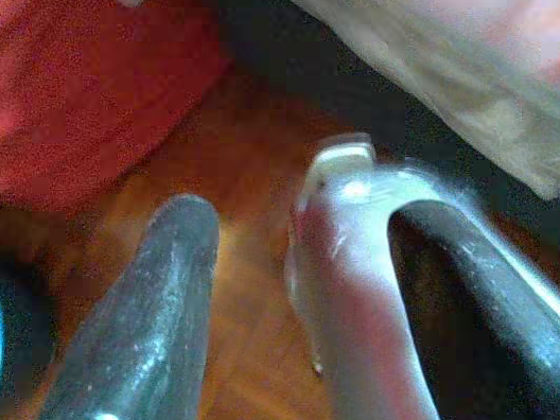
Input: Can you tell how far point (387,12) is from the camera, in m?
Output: 0.305 m.
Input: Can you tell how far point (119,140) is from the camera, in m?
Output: 0.475 m.
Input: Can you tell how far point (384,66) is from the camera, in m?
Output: 0.375 m.
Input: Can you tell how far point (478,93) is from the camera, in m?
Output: 0.332 m.
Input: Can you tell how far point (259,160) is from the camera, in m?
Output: 0.581 m.
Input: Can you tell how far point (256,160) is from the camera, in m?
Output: 0.581 m.
